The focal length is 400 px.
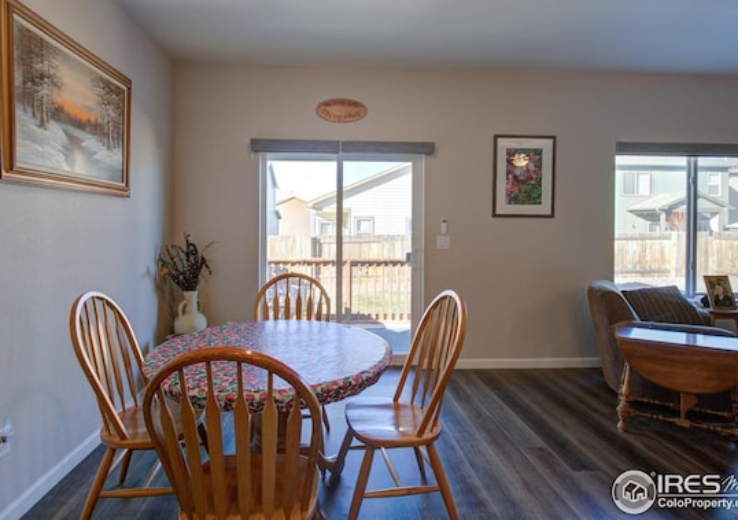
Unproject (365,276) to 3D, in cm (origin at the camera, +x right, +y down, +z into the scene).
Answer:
(-4, 14, 354)

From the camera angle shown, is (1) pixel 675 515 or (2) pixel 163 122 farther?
(2) pixel 163 122

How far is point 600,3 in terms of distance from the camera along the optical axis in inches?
95.5

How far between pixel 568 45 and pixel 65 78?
323 centimetres

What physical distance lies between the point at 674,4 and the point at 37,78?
341cm

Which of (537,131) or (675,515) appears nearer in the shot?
(675,515)

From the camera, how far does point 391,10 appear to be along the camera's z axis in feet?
7.97

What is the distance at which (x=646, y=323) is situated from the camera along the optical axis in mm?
2769

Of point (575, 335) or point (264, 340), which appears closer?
point (264, 340)

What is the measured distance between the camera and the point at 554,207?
3.60m

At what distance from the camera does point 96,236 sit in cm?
209

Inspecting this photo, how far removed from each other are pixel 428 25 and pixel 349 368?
234cm

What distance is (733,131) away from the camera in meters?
3.75

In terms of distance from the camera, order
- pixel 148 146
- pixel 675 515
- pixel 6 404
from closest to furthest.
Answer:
pixel 6 404 < pixel 675 515 < pixel 148 146

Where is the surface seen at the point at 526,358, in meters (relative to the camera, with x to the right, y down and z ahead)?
(1.35, 0.85, 3.62)

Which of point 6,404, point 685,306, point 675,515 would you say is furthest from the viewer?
point 685,306

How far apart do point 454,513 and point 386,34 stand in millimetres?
2776

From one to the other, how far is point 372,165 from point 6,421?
2.83 meters

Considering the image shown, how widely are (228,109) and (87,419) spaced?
95.4 inches

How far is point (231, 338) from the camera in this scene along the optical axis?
5.73ft

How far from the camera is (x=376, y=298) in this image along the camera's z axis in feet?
11.7

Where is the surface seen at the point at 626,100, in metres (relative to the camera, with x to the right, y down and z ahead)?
(2.23, -1.40, 3.62)

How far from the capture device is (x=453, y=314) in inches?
68.6
